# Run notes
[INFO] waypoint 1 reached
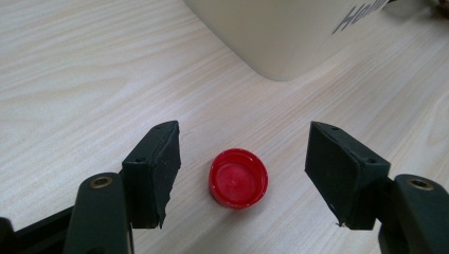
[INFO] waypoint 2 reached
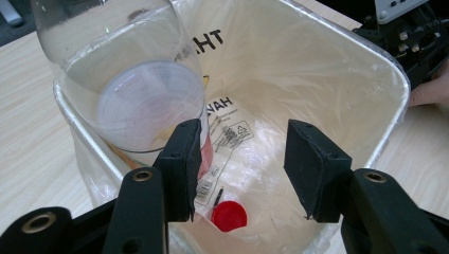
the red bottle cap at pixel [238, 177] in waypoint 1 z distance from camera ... 5.2 in
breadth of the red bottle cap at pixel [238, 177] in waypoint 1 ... 1.3 in
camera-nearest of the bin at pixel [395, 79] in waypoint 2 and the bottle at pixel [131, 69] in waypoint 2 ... the bottle
